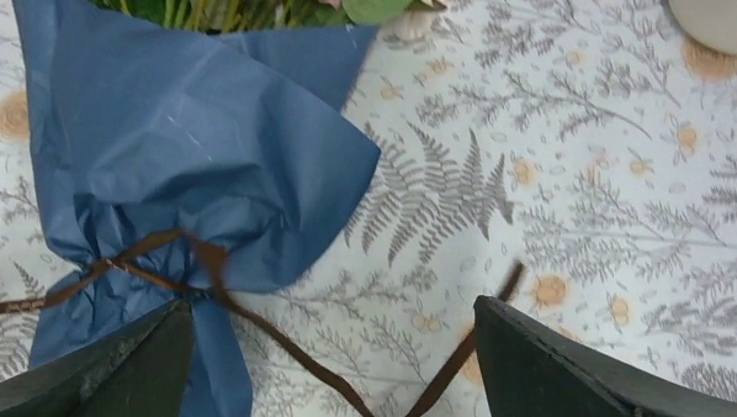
What's the z-distance of the spot at (42, 225) from the camera? Report lengths in m. Leave out the unit.
0.302

What's the z-distance of the spot at (85, 161) from the camera? Report lengths in m. Leave out the unit.
0.261

What's the z-distance of the spot at (404, 31) from the camera? Report lengths in m. Leave out the unit.
0.397

What's the z-distance of the spot at (414, 237) from the camera? Report lengths in m. Leave out the unit.
0.356

What's the z-distance of the spot at (353, 127) from the camera? Report lengths in m. Leave out the unit.
0.286

What's the z-distance of the spot at (603, 291) from the camera? Report lengths in m. Leave out the unit.
0.349

